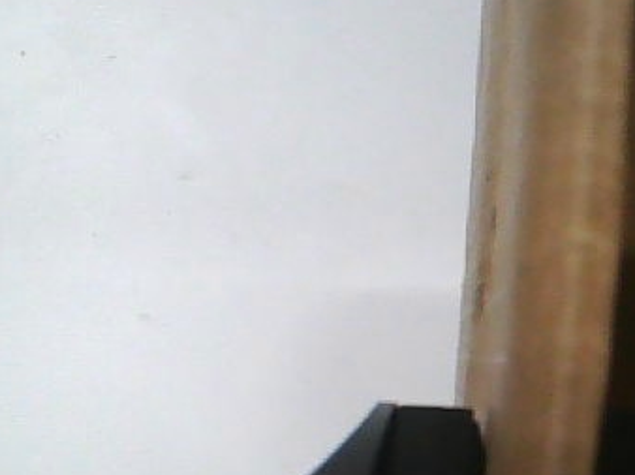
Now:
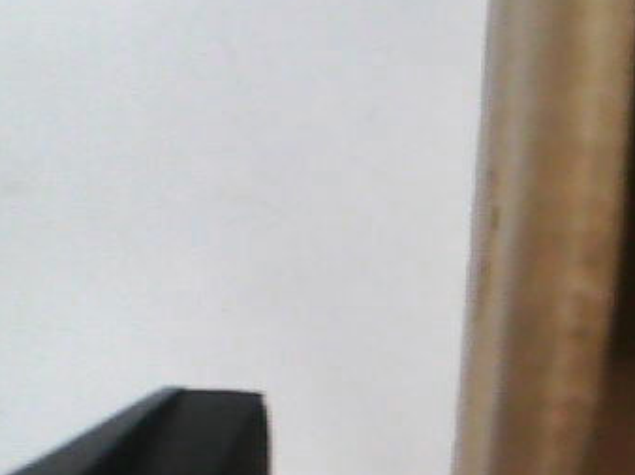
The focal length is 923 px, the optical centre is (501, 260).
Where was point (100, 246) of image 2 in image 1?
[252, 216]
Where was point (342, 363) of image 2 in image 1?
[412, 302]
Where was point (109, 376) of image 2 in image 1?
[249, 301]
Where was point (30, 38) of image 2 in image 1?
[221, 85]
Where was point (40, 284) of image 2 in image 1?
[209, 237]
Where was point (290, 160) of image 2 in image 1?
[385, 169]
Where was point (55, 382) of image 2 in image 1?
[211, 302]
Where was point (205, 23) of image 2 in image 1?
[335, 84]
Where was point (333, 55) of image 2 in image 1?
[418, 107]
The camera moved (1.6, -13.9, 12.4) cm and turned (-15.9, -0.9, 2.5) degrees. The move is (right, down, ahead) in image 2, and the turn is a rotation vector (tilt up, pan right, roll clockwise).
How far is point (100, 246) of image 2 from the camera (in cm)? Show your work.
Match in image 1: (252, 216)
Lens distortion: small
Corrected for the turn = (252, 216) rotated by (15.9, 0.9, -2.5) degrees = (247, -39)
Shift in y = -39 − 246 = -285 px
Pixels from centre = -39 − 260 = -299 px
Depth = (focal length × move down − pixels from centre × move ahead) ÷ shift = (923 × (-13.9) − (-299) × 12.4) ÷ (-285) = (-12829.7 − (-3707.6)) ÷ (-285) = -9122.1 ÷ (-285) = 32.0 cm
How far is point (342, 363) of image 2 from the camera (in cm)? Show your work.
Match in image 1: (412, 302)
Lens distortion: small
Corrected for the turn = (412, 302) rotated by (15.9, 0.9, -2.5) degrees = (421, 46)
Shift in y = 46 − 363 = -317 px
Pixels from centre = 46 − 260 = -214 px
Depth = (focal length × move down − pixels from centre × move ahead) ÷ shift = (923 × (-13.9) − (-214) × 12.4) ÷ (-317) = (-12829.7 − (-2653.6)) ÷ (-317) = -10176.1 ÷ (-317) = 32.1 cm
